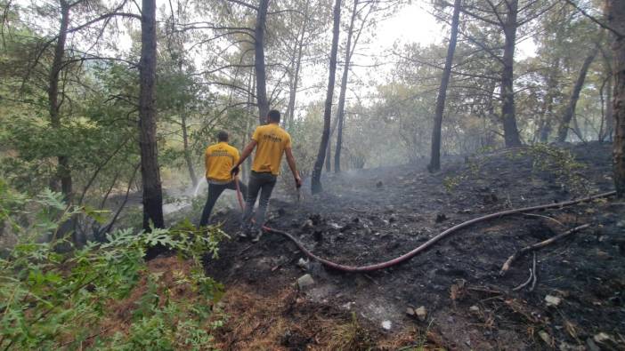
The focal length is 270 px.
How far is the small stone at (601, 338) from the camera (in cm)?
197.9
